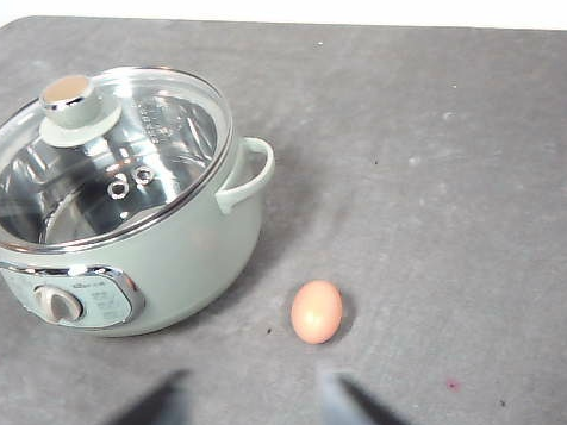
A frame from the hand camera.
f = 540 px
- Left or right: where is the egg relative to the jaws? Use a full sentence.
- The lateral correction needed for the egg is to the right.
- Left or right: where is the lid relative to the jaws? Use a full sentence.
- The lateral correction needed for the lid is to the left.
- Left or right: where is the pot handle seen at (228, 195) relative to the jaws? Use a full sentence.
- The lateral correction needed for the pot handle seen at (228, 195) is to the left.
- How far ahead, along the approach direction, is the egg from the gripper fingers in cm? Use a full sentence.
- Along the tool axis, the egg sits beyond the tool tip by 28 cm.
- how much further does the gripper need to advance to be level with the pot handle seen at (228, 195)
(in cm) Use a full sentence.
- Measured along the approach axis, the fingertips are short of the pot handle seen at (228, 195) by 30 cm.
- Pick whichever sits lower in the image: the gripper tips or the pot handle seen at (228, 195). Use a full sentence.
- The gripper tips are lower in the image.
